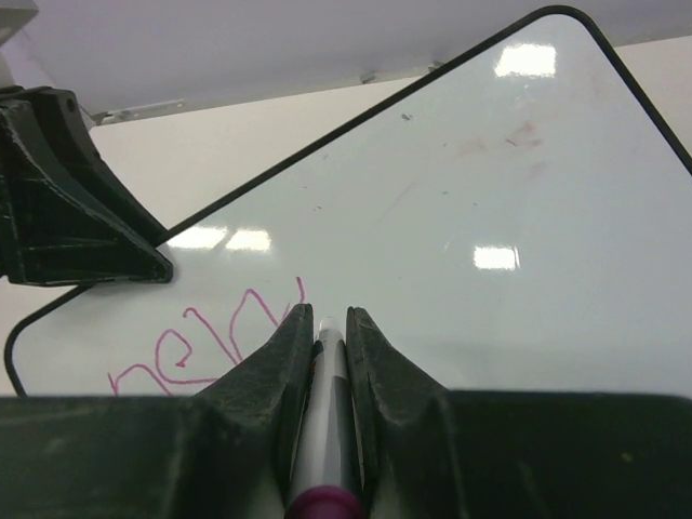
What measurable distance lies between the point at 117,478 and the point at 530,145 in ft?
0.988

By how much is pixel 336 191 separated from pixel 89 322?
0.174 m

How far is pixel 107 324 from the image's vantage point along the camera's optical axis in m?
0.286

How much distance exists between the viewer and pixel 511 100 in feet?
0.957

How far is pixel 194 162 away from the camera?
64.9cm

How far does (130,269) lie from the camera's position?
27.5 centimetres

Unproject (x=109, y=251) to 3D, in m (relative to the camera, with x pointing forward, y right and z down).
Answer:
(0.269, -0.137, -0.005)

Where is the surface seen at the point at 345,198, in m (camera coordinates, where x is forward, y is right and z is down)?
(0.290, 0.000, -0.038)

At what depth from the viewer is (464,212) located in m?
0.285

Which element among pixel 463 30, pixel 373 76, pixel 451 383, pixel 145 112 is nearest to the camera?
pixel 451 383

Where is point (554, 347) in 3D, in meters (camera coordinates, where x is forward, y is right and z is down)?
(0.272, 0.120, 0.051)

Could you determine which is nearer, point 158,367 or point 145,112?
point 158,367

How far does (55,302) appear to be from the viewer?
293 millimetres

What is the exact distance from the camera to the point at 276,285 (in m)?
0.284

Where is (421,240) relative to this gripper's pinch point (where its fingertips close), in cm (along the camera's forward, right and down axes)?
(13.5, 5.1, -2.9)

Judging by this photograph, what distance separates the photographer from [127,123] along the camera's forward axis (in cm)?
77.5

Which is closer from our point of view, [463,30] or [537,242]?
[537,242]

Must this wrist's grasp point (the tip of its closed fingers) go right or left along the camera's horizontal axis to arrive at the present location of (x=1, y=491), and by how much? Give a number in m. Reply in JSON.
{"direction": "left", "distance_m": 0.016}

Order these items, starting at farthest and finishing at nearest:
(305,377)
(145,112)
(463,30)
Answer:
(145,112)
(463,30)
(305,377)

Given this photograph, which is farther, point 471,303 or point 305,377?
point 471,303

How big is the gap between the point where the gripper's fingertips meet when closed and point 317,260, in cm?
13.8

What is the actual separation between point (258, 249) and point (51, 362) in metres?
0.147

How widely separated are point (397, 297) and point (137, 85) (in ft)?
2.255

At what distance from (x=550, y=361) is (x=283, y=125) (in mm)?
476

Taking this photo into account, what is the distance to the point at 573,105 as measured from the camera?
0.289m

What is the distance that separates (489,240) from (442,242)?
0.028 m

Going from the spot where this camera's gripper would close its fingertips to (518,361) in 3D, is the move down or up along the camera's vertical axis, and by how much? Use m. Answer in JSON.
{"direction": "down", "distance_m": 0.041}
